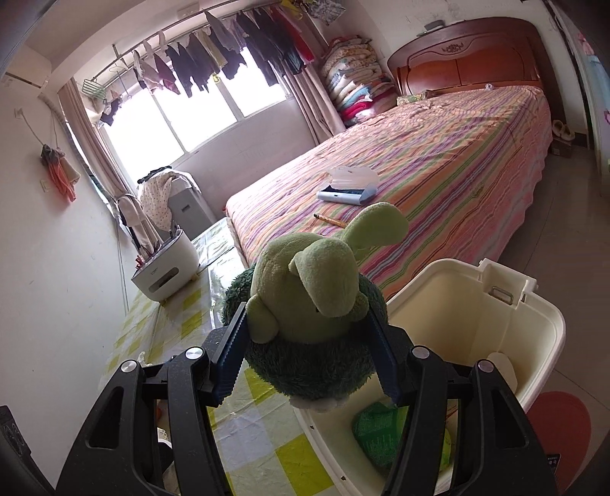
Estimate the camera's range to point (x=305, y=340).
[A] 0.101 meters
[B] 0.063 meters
[A] 0.101 meters

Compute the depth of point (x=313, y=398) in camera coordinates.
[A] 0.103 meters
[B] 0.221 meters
[A] 0.103 meters

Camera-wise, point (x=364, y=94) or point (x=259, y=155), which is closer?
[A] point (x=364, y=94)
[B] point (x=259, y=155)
[A] point (x=364, y=94)

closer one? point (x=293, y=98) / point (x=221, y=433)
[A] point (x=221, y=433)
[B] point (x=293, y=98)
[A] point (x=221, y=433)

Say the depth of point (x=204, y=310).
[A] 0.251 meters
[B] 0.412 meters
[B] 0.412 meters

